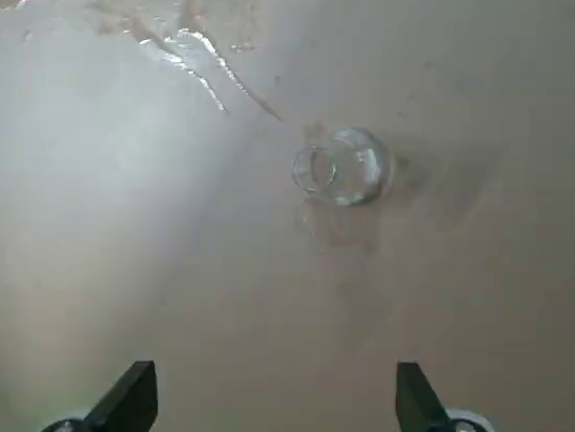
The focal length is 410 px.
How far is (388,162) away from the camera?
1.444ft

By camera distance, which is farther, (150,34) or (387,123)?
(150,34)

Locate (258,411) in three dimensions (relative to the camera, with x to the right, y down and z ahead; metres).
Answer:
(-0.038, 0.256, 0.527)

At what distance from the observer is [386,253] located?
1.488 ft

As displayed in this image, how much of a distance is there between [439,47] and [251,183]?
0.25 metres

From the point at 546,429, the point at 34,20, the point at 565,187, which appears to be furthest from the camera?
the point at 34,20

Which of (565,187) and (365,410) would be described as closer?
(565,187)

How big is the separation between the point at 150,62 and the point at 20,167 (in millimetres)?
251

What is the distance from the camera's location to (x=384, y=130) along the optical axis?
17.21 inches

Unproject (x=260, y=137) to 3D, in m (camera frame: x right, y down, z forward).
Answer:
(-0.031, -0.092, 0.477)

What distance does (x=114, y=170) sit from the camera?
1.769 feet

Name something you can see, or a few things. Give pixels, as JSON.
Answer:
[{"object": "flask", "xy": [343, 169]}]

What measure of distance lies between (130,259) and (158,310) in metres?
0.08

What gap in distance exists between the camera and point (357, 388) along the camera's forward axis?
19.06 inches

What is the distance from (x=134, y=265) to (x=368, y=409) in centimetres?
35.3

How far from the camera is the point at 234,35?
47.0 centimetres

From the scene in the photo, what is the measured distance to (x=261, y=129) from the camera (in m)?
0.48

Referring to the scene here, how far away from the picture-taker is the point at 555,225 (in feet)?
1.32
